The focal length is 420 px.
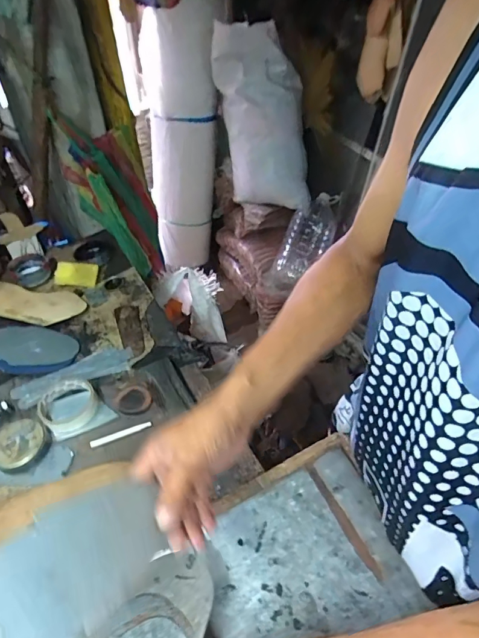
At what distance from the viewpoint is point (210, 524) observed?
0.407 metres

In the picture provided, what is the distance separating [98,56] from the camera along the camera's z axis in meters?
0.887

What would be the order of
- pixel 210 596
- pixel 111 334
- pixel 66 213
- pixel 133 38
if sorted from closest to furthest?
1. pixel 210 596
2. pixel 111 334
3. pixel 66 213
4. pixel 133 38

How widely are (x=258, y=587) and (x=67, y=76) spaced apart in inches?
36.91

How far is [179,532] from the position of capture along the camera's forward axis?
370 millimetres

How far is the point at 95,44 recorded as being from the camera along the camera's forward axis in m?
0.860

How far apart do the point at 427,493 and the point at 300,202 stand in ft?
5.265

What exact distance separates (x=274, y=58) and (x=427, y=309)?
159.8 cm

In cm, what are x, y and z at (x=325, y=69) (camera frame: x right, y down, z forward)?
(34.0, -98.5, 165.5)

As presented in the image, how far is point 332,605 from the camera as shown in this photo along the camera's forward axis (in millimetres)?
436

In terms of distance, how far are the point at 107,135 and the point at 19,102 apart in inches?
10.18

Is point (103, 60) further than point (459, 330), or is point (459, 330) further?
point (103, 60)

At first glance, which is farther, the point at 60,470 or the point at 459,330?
the point at 60,470

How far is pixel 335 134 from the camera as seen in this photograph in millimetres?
1701

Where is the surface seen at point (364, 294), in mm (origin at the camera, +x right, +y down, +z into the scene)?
(137, -27, 458)

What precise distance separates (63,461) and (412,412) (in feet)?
1.591

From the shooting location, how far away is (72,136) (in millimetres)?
903

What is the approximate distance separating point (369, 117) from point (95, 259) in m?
1.268

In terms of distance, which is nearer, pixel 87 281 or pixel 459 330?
pixel 459 330

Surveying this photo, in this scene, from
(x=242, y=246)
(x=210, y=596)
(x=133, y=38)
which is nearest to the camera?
(x=210, y=596)

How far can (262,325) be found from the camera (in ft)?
5.772

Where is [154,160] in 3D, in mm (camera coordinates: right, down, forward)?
(-399, -749, 1974)

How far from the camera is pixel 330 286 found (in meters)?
0.450
